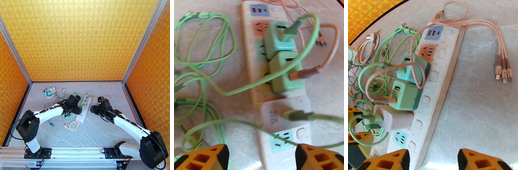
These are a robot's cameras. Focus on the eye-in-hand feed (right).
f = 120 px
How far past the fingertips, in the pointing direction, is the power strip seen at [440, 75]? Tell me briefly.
11.9 centimeters or so.
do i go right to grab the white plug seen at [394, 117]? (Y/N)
N
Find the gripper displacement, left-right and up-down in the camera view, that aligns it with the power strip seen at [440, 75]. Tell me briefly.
0.9 centimeters to the right and 2.2 centimeters up.
